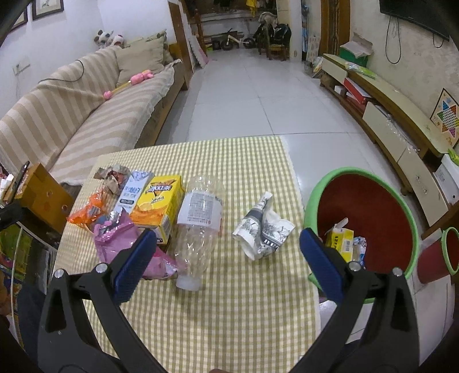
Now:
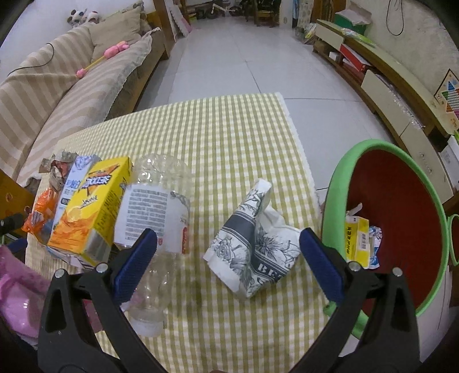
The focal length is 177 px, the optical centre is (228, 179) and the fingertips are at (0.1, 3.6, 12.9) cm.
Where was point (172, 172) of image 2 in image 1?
[214, 186]
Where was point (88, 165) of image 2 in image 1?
[145, 178]
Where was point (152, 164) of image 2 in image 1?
[202, 181]
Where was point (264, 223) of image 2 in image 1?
[268, 218]
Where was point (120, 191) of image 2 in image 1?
[177, 195]
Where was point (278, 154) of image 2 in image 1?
[279, 179]
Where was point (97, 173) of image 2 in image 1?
[159, 183]
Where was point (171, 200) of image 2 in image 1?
[215, 201]
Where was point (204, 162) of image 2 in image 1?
[230, 182]
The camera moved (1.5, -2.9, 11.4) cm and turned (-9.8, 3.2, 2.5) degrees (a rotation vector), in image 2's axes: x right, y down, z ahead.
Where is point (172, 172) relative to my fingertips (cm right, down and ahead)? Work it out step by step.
Same point in image 1: (214, 186)
Lens distortion: too large to triangulate
Estimated depth ≈ 15.1 cm
Right of the camera ≈ -5.0 cm
Down from the camera ≈ -0.7 cm
From the fingertips = (right, down, depth) - fingertips = (-5.0, -0.7, 15.1) - (0.1, 3.6, 12.9) = (-5.1, -4.3, 2.2) cm
Between the fingers? no
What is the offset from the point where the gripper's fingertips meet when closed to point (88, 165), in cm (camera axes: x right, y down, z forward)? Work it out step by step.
Same point in image 1: (145, 178)
Lens distortion: too large to triangulate
Estimated depth ≈ 18.1 cm
Right of the camera ≈ -18.8 cm
Down from the camera ≈ -1.9 cm
From the fingertips = (right, down, depth) - fingertips = (-18.8, -1.9, 18.1) - (0.1, 3.6, 12.9) = (-18.9, -5.5, 5.2) cm
Between the fingers? no
